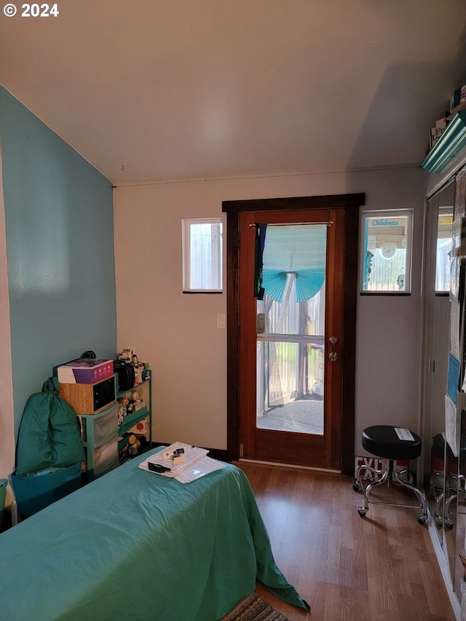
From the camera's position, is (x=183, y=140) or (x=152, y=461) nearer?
(x=152, y=461)

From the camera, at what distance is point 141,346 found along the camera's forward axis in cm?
339

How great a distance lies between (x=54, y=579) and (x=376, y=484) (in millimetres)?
2074

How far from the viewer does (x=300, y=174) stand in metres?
2.91

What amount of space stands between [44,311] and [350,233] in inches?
88.6

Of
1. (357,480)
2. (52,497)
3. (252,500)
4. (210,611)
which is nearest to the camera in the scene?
(210,611)

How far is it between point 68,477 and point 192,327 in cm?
143

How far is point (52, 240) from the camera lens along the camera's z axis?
2.61 m

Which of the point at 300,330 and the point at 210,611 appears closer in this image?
the point at 210,611

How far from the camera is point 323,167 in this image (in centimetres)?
283

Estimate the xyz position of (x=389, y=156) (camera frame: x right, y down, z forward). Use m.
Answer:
(1.11, -1.08, 2.64)

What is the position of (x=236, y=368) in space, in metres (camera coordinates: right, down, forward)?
(0.03, 0.48, 3.13)

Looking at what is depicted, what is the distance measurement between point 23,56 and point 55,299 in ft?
4.70

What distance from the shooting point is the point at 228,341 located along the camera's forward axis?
10.3ft

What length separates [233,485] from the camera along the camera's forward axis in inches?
72.4

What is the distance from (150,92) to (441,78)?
1593mm

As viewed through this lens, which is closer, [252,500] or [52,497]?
[252,500]

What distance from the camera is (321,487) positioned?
2801 millimetres

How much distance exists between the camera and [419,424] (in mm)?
2762

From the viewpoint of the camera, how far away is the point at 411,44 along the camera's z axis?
1.76 meters

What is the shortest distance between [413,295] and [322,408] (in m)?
1.12

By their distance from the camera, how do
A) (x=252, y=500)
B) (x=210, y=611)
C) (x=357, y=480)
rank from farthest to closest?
(x=357, y=480), (x=252, y=500), (x=210, y=611)

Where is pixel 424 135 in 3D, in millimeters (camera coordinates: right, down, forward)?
(1233, -1127, 2422)
